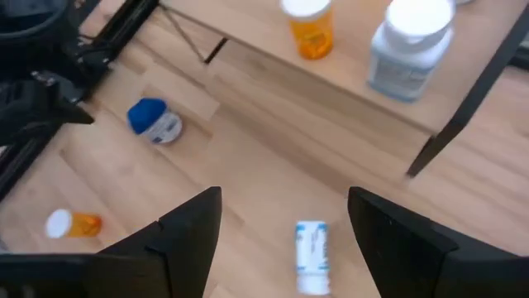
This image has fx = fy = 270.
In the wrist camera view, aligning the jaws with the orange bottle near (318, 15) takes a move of 1 inch to the right and 3 inches up.
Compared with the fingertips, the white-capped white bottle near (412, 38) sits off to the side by 3 inches to the right.
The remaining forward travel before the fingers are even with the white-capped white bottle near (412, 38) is 4 inches.
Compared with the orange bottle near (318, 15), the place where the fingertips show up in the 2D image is lower.
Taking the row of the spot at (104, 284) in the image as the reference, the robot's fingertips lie above it.
